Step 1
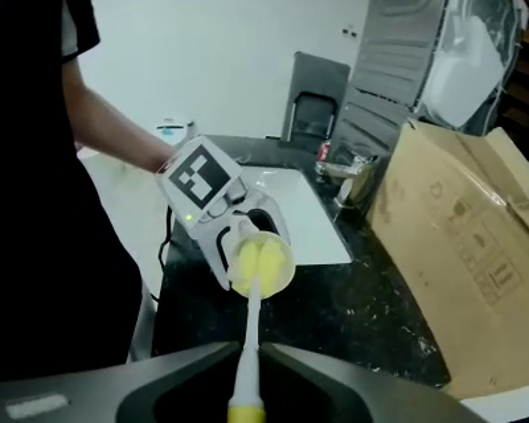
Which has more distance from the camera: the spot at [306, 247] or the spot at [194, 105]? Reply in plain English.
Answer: Of the pair the spot at [194, 105] and the spot at [306, 247], the one farther out is the spot at [194, 105].
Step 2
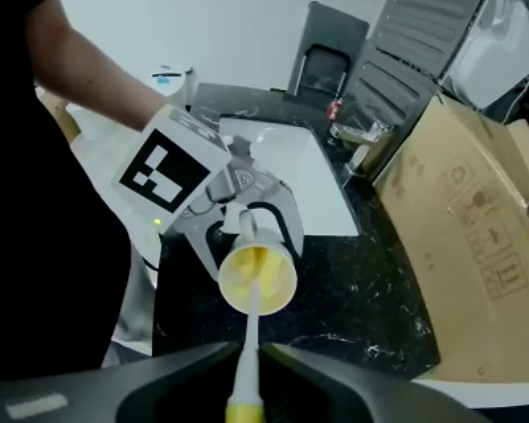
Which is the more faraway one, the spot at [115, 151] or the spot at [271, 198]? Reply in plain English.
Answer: Out of the spot at [115, 151] and the spot at [271, 198], the one further from the camera is the spot at [115, 151].
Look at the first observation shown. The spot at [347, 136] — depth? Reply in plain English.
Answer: The spot at [347, 136] lies at roughly 101.0 cm from the camera.
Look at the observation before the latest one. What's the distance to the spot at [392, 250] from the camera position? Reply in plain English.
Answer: Relative to the camera, the spot at [392, 250] sits at a depth of 43.2 cm.
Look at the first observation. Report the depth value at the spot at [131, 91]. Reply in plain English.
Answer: The spot at [131, 91] lies at roughly 185.3 cm from the camera.
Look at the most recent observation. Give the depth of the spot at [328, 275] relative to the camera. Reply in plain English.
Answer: The range from the camera to the spot at [328, 275] is 31.5 cm.
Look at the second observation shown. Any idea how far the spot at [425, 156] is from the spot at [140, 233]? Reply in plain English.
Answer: The distance separating the spot at [425, 156] and the spot at [140, 233] is roughly 138.5 cm.
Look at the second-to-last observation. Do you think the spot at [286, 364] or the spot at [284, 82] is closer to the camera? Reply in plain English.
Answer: For the spot at [286, 364] versus the spot at [284, 82], closer to the camera is the spot at [286, 364].
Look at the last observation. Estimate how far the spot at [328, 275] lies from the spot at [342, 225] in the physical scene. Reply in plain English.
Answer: Straight-line distance, the spot at [342, 225] to the spot at [328, 275]: 12.8 cm.
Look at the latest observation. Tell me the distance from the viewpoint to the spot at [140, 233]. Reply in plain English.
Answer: The distance between the lens and the spot at [140, 233] is 113.6 cm.
